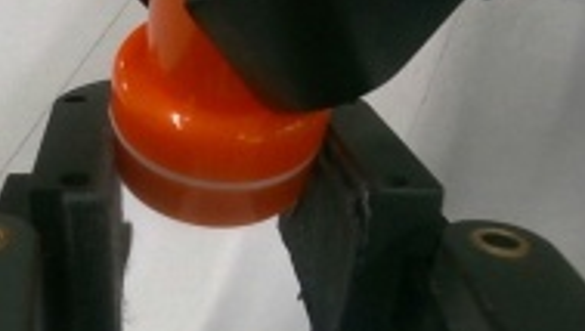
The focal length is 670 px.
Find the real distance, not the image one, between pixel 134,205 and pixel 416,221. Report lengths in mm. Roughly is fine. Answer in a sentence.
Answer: The estimated distance from pixel 416,221 to pixel 134,205 is 97 millimetres.
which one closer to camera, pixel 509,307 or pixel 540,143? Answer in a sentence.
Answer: When pixel 509,307 and pixel 540,143 are compared by distance to the camera, the closer is pixel 509,307.
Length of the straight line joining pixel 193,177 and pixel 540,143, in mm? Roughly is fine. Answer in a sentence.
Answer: The 3D distance between pixel 193,177 and pixel 540,143 comes to 128 millimetres.
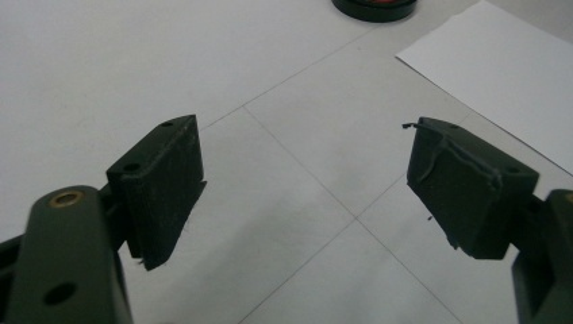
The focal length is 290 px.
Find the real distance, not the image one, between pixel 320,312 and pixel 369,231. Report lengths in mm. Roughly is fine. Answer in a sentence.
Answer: The estimated distance from pixel 369,231 to pixel 320,312 is 42 millimetres.
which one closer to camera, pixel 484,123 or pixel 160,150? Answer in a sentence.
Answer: When pixel 484,123 and pixel 160,150 are compared by distance to the camera, the closer is pixel 160,150.
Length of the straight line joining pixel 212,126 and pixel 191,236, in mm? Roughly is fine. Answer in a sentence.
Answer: The 3D distance between pixel 212,126 and pixel 191,236 comes to 65 millimetres.
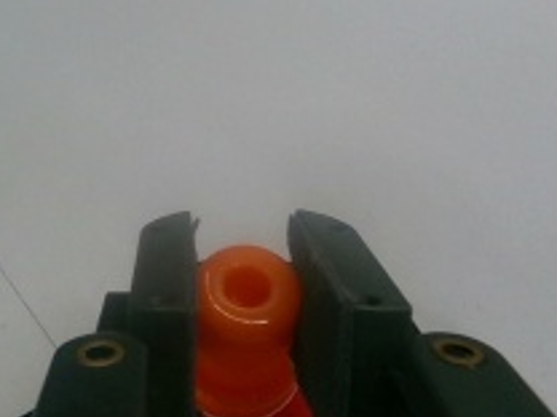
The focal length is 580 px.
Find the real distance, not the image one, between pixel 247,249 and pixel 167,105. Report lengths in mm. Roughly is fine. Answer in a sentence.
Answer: The estimated distance from pixel 167,105 to pixel 247,249 is 123 millimetres.
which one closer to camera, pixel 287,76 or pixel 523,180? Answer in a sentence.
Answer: When pixel 287,76 and pixel 523,180 are compared by distance to the camera, the closer is pixel 523,180.
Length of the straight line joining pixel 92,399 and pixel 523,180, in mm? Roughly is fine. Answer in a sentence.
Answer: The 3D distance between pixel 92,399 and pixel 523,180 comes to 161 millimetres.
